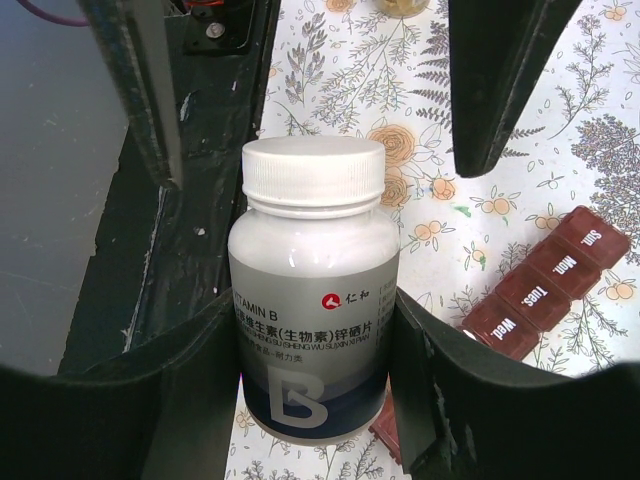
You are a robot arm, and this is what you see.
Please report the distance between the lens and point x=172, y=270. No need to be exact.
31 cm

Please report the distance between the lens and point x=31, y=188. No need to be exact.
37 cm

Please report the distance between the lens and point x=415, y=307. No need to be exact.
12 cm

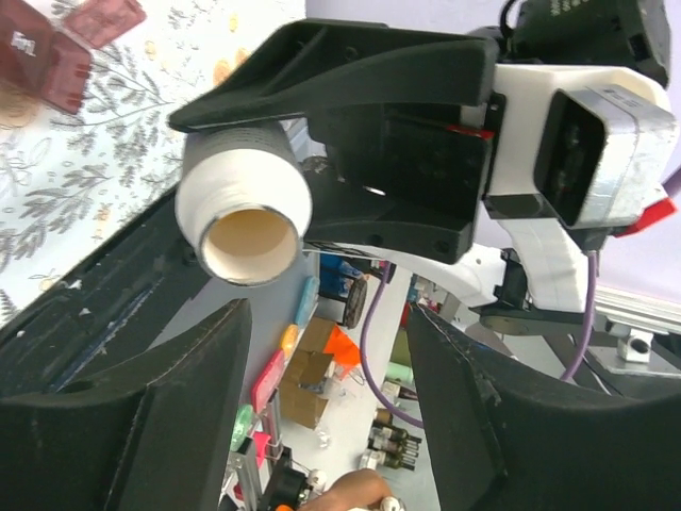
Please report the distance between the lens and point x=73, y=301. No need to be exact.
31 cm

Please report the distance between the lens and point x=140, y=209. No need to be exact.
35 cm

Please report the distance between the lens and point x=385, y=133. No need to be exact.
20 cm

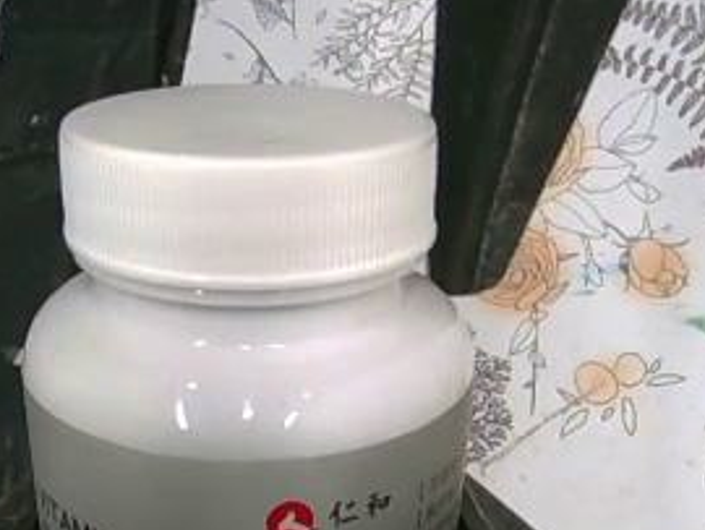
Please report the distance between the lens and point x=468, y=165. No need to be exact.
12 cm

Please report the distance between the lens and point x=296, y=387. No need to be exact.
10 cm

Please report the distance between the lens and point x=669, y=16. No need to be exact.
34 cm

